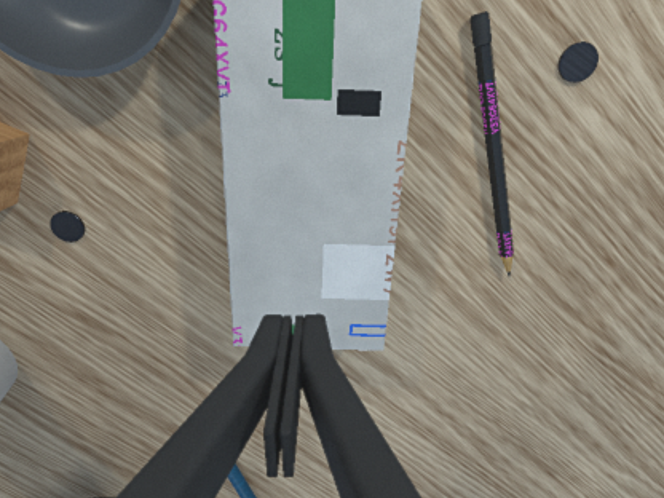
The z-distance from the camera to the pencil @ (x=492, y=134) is 21.0cm.
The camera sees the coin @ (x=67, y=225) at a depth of 23.5cm.
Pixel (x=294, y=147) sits 17.8cm from the camera.
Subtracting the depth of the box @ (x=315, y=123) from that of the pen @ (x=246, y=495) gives 14.9cm.
